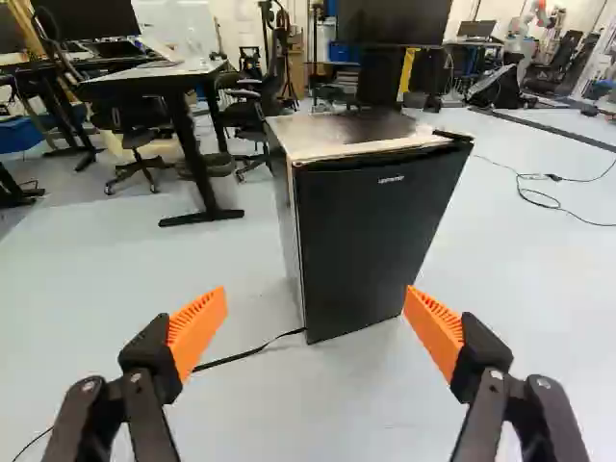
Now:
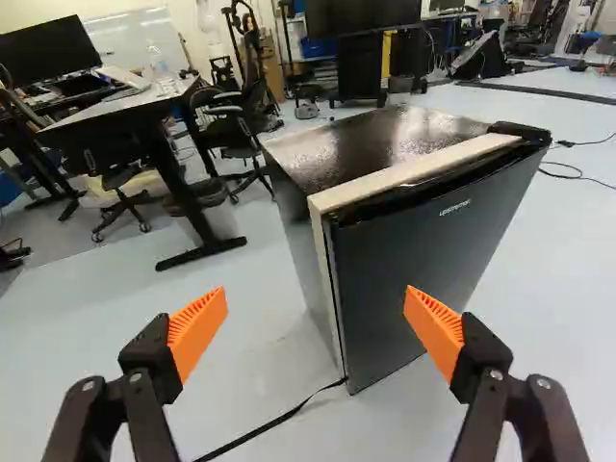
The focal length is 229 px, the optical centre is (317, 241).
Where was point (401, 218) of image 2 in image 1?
[349, 177]
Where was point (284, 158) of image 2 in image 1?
[281, 132]
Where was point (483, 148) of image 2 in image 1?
[421, 142]
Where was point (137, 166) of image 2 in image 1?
[156, 131]
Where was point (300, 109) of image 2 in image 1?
[317, 107]
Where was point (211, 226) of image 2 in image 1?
[215, 195]
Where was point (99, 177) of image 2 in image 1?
[120, 136]
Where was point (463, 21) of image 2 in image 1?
[487, 51]
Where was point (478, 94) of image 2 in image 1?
[486, 121]
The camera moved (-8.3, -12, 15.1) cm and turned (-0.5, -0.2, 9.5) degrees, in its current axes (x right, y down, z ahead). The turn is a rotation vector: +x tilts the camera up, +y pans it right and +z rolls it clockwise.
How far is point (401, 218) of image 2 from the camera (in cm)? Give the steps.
In image 1: (349, 177)
Lens distortion: small
With the camera's turn undone = (349, 177) rotated by (0.5, 0.2, -9.5) degrees = (339, 170)
Shift in x = 339 - 401 = -62 px
Pixels from centre = 339 - 317 = 22 px
Depth = (focal length · move right - pixels from centre · move ahead) / shift = (229 · (-8.3) - 22 · 15.1) / (-62) = (-1900.7 - 332.2) / (-62) = -2232.9 / (-62) = 36.0 cm
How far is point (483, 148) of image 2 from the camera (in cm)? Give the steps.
In image 1: (421, 142)
Lens distortion: small
With the camera's turn undone = (421, 142) rotated by (0.5, 0.2, -9.5) degrees = (404, 123)
Shift in x = 404 - 483 = -79 px
Pixels from centre = 404 - 317 = 87 px
Depth = (focal length · move right - pixels from centre · move ahead) / shift = (229 · (-8.3) - 87 · 15.1) / (-79) = (-1900.7 - 1313.7) / (-79) = -3214.4 / (-79) = 40.7 cm
